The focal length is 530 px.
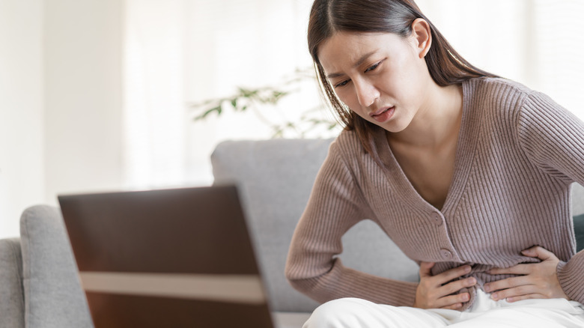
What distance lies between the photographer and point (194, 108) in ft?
9.10

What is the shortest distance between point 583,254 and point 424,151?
0.36 metres

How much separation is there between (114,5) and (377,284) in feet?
7.99

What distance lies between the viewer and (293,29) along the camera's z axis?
262cm

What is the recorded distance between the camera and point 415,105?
40.9 inches

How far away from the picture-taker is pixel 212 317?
596 millimetres

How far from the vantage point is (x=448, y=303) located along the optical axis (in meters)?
1.08

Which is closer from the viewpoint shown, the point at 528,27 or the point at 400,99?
the point at 400,99

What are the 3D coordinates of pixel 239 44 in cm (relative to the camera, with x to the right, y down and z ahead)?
(-27, -63, 275)

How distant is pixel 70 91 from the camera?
3.11 m

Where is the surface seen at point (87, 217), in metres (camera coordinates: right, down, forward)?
(-0.27, 0.07, 0.70)

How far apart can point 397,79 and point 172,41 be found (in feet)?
6.91

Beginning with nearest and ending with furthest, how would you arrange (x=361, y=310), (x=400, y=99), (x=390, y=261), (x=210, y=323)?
(x=210, y=323), (x=361, y=310), (x=400, y=99), (x=390, y=261)

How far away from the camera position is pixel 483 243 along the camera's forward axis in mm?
1048

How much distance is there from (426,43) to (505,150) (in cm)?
26

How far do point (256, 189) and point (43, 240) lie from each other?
61 cm

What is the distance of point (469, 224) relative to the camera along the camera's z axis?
1036 millimetres

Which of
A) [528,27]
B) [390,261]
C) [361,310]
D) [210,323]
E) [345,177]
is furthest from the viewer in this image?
[528,27]

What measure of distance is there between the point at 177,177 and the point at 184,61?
629 mm

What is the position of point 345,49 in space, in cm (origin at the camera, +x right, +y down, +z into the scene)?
(10, -21, 99)

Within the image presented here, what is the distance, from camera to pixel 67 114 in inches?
123

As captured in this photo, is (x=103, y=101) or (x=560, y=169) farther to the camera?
(x=103, y=101)

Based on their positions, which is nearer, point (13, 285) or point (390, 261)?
point (13, 285)
